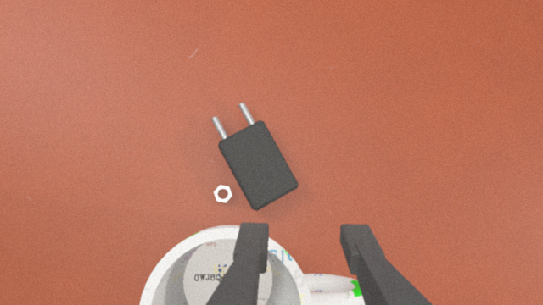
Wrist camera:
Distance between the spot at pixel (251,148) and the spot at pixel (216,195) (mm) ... 36
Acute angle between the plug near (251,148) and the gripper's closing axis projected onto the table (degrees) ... 60
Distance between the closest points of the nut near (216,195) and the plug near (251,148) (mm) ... 6
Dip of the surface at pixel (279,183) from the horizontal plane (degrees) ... 0
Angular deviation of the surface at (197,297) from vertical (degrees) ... 90
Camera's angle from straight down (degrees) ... 9
